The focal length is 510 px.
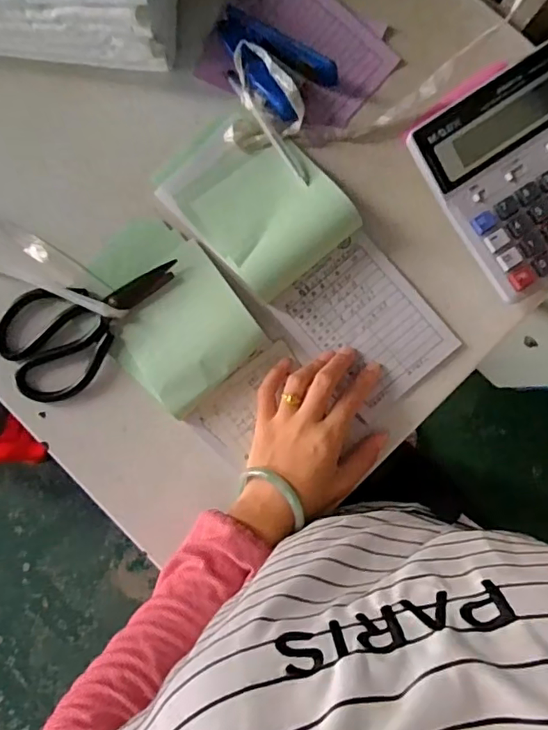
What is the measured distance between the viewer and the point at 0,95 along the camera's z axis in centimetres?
48.3

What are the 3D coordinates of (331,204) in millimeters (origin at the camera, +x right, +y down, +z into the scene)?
(47, -133, 421)

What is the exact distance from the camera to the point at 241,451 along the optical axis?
445 millimetres

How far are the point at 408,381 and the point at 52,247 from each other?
1.129 ft

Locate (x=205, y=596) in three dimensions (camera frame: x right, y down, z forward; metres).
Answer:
(-0.050, 0.169, 0.371)

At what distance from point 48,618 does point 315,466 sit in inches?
49.08

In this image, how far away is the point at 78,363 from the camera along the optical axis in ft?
1.489

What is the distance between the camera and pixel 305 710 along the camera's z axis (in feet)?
0.609

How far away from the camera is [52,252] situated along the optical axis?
18.52 inches

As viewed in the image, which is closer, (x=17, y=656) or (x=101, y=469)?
(x=101, y=469)

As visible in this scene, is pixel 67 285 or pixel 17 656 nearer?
pixel 67 285

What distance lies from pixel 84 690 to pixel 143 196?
38.8cm

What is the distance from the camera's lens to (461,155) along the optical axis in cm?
40.7

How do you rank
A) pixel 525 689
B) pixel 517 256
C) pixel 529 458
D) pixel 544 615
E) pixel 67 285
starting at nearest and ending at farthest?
pixel 525 689, pixel 544 615, pixel 517 256, pixel 67 285, pixel 529 458

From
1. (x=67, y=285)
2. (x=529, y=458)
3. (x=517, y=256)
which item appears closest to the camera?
(x=517, y=256)

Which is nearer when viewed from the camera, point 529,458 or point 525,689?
point 525,689

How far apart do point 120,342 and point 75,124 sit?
0.210 metres

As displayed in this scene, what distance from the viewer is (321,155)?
45.3 cm

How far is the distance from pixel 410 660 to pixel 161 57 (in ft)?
1.624

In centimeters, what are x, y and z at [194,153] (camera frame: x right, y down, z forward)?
(-7.2, -19.1, 46.1)

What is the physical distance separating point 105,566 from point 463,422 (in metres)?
0.982

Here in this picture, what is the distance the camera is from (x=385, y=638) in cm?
20.5

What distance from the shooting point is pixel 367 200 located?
1.483 feet
